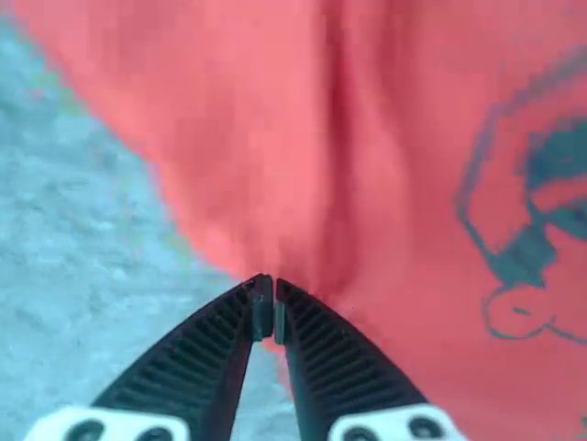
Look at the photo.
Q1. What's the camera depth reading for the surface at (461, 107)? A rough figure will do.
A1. About 12 centimeters

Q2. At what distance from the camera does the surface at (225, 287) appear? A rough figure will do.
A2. About 16 centimeters

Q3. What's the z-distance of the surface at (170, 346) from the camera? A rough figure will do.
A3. About 10 centimeters

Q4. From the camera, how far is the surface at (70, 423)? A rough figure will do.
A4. About 7 centimeters

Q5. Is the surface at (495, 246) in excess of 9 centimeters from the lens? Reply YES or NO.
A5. YES

